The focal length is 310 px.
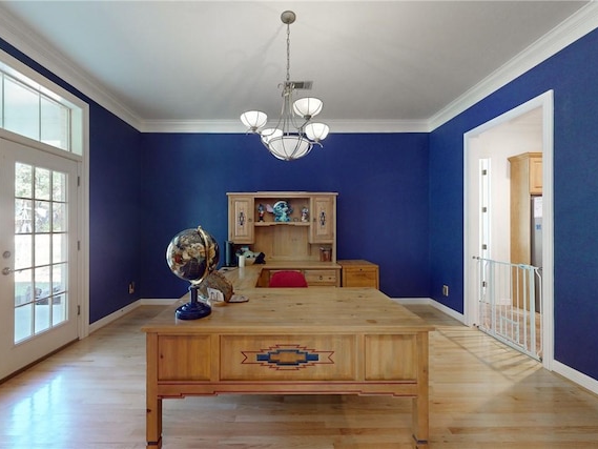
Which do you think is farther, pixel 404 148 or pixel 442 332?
pixel 404 148

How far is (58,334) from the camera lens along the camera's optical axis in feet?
9.84

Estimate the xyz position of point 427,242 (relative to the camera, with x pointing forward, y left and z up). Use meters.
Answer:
(4.85, -1.97, -0.27)

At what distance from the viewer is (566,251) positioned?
2522 mm

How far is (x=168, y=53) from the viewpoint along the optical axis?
9.21 feet

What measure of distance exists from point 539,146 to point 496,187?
3.14 ft

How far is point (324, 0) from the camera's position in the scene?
2.18m

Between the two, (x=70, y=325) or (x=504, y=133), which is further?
(x=504, y=133)

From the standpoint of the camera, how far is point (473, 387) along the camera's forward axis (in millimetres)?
2403

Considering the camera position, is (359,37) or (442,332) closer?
(359,37)

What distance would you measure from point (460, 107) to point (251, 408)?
13.3 ft

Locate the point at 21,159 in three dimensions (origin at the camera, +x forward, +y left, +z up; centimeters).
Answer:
(257, 233, 55)

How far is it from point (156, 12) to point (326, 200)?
9.60 ft

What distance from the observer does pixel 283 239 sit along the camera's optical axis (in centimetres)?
480

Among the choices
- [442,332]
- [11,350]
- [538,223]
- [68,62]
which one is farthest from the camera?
[538,223]

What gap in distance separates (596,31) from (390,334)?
105 inches

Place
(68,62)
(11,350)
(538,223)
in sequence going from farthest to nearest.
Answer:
(538,223) > (68,62) > (11,350)

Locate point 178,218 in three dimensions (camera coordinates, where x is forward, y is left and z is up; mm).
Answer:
(4726, 1844, 96)

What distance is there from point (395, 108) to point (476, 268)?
2.31 metres

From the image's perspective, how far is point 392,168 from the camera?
4834 millimetres

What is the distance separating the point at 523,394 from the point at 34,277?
161 inches

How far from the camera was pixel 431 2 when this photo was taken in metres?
2.22

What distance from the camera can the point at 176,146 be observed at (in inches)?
186
